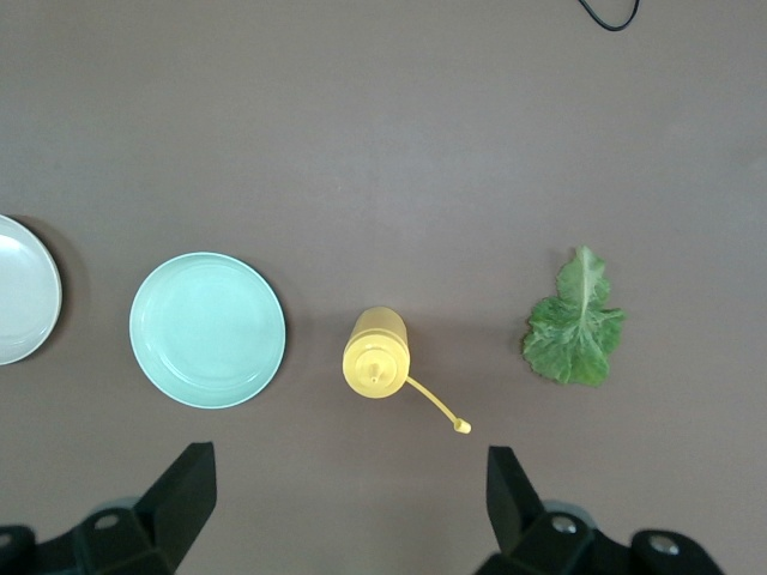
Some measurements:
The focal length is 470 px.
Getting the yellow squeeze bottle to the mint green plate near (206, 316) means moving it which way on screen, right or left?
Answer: left
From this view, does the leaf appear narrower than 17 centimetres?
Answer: Yep.
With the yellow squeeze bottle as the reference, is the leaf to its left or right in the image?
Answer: right
